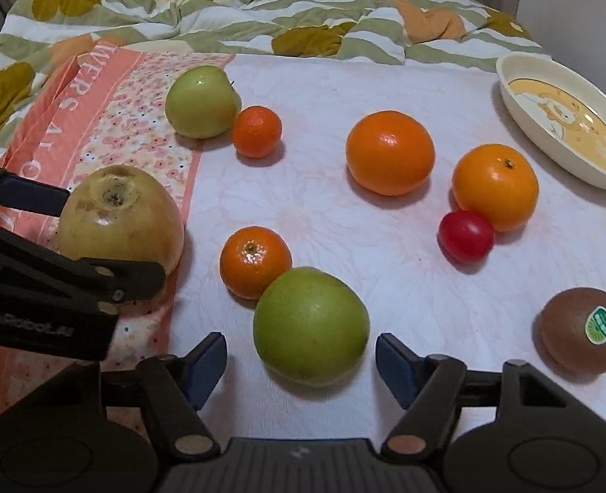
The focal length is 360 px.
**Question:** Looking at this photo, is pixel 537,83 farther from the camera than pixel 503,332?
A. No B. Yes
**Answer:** B

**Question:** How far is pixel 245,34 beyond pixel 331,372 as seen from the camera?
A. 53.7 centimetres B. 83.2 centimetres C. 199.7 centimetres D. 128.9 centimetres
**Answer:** A

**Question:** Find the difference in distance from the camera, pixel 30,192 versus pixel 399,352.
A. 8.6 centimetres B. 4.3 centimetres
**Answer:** B

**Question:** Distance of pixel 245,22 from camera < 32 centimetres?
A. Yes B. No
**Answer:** B

